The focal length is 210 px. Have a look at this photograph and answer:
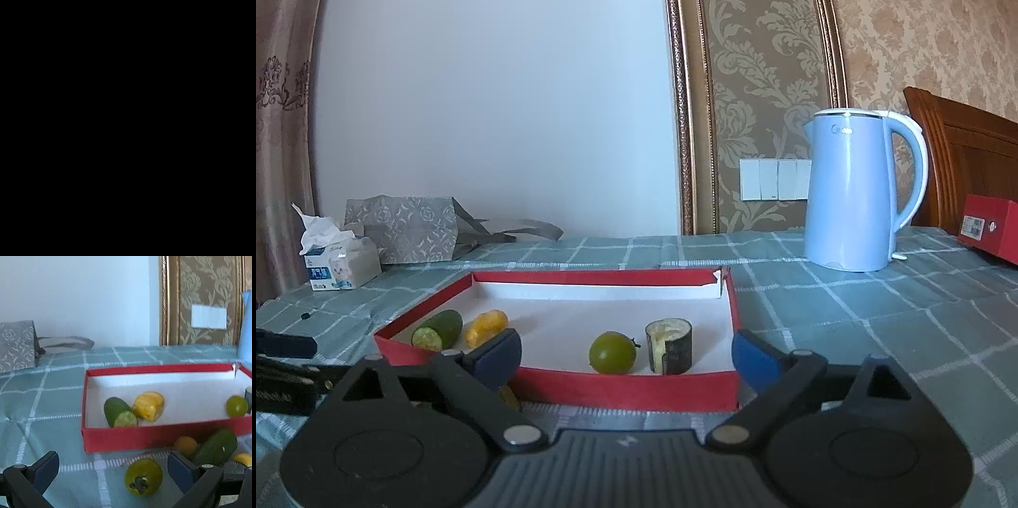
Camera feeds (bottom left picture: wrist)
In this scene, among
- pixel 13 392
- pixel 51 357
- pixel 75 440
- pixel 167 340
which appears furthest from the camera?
pixel 167 340

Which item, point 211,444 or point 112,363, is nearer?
point 211,444

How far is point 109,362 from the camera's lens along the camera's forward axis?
533 mm

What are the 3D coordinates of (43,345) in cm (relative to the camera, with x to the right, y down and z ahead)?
(-24.4, -11.3, 60.6)

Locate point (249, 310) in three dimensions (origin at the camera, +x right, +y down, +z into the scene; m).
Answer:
(0.378, -0.228, 0.560)

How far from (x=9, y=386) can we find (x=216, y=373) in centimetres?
43.3

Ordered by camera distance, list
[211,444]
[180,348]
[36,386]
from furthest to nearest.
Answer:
[180,348], [36,386], [211,444]

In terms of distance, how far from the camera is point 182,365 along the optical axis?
41.3cm

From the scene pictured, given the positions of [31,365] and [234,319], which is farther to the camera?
[234,319]

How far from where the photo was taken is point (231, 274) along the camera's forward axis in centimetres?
75.7

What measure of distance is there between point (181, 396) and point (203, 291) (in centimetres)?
59.6

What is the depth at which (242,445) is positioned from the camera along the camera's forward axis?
23.7 cm

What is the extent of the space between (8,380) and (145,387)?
303 mm

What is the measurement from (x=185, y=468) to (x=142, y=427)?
117 millimetres

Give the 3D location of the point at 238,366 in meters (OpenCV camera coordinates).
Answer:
(0.243, -0.038, 0.420)

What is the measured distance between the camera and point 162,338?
30.59 inches

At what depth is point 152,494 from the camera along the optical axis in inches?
6.77

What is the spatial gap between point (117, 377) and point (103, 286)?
0.509 meters

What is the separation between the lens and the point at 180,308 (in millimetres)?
762

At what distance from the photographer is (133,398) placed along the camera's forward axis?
35.2 centimetres

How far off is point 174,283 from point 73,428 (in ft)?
2.149

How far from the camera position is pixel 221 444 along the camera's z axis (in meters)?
0.197

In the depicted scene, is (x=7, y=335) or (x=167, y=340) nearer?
(x=7, y=335)
